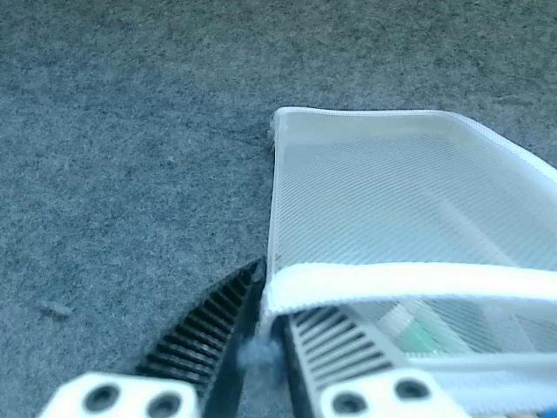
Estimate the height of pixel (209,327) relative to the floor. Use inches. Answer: It's 6.2 inches up.
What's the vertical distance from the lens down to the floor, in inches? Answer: It's 10.0 inches up.
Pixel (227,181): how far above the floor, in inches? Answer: It's 0.0 inches up.
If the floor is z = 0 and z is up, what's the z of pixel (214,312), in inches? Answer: It's 5.9 inches up.
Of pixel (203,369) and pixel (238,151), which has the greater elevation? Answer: Pixel (203,369) is higher.
